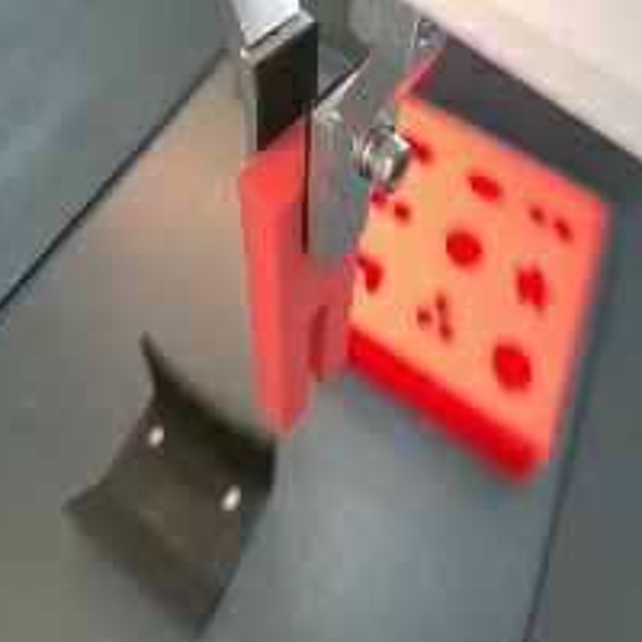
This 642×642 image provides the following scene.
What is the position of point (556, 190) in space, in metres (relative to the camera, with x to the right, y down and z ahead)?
(0.237, -0.099, 0.519)

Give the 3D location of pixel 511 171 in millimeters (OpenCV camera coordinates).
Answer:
(194, -115, 523)

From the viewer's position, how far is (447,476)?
0.436 m

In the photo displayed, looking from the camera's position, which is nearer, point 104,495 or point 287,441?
point 104,495

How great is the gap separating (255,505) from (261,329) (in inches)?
10.09

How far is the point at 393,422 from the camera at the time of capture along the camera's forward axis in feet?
1.478

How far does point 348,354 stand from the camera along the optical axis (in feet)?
1.502

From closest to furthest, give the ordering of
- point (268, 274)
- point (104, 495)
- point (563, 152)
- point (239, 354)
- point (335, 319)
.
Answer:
point (268, 274) < point (335, 319) < point (104, 495) < point (239, 354) < point (563, 152)

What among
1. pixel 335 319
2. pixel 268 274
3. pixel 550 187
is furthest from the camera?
pixel 550 187

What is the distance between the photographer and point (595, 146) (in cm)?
57.1

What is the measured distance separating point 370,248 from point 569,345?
180 mm

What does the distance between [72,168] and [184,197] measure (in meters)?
0.116

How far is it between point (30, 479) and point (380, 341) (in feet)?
0.987

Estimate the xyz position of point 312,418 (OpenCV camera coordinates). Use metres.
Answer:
(-0.008, 0.064, 0.443)

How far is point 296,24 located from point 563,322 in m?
0.390

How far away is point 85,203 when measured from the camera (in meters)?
0.505

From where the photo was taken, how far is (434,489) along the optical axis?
43.0 centimetres

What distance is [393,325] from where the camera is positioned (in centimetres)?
43.1

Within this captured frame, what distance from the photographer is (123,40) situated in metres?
0.537

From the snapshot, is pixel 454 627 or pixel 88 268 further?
pixel 88 268

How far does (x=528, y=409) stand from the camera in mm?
413

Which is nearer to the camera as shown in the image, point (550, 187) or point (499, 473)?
point (499, 473)

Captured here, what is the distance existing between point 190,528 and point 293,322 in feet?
0.873
